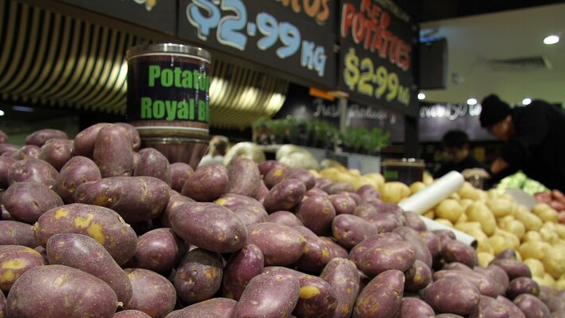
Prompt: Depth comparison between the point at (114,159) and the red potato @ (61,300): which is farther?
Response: point at (114,159)

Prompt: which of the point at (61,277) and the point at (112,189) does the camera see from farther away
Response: point at (112,189)

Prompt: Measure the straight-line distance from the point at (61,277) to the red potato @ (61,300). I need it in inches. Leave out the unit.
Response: 0.8

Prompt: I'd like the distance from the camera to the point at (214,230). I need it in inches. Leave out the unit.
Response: 23.1

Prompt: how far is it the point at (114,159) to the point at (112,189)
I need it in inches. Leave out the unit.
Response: 2.8

